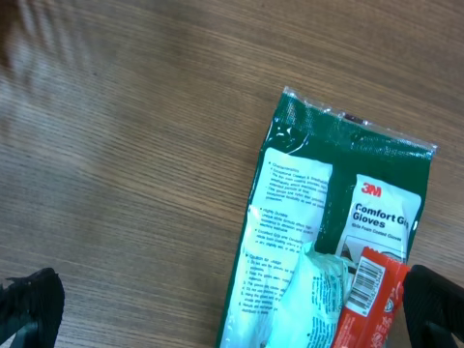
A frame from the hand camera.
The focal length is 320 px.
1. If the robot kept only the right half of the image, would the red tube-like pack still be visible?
yes
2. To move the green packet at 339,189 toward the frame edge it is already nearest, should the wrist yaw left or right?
left
